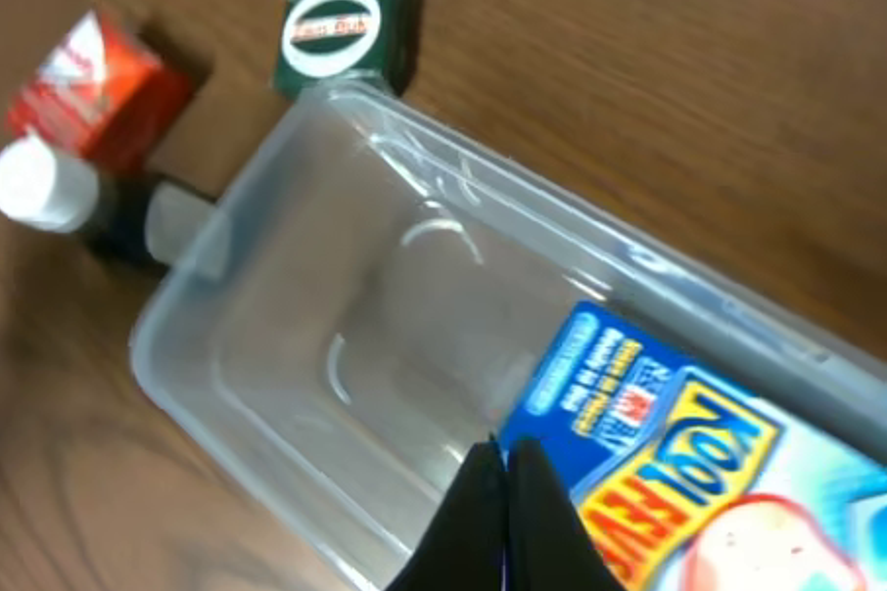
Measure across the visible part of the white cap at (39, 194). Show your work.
True size ≈ 2.9 cm
Edges: (24, 223), (62, 152)
Apparent size = √((62 - 24)² + (223 - 152)²) = 81 px
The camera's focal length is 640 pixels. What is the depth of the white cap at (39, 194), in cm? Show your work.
Depth = focal length · true size / apparent size = 640 · 2.9 / 81 = 22.9 cm
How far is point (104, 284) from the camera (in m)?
0.352
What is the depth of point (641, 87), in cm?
30.6
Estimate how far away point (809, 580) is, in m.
0.208
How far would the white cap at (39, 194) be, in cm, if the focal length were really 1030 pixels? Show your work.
Depth = focal length · true size / apparent size = 1030 · 2.9 / 81 = 36.9 cm
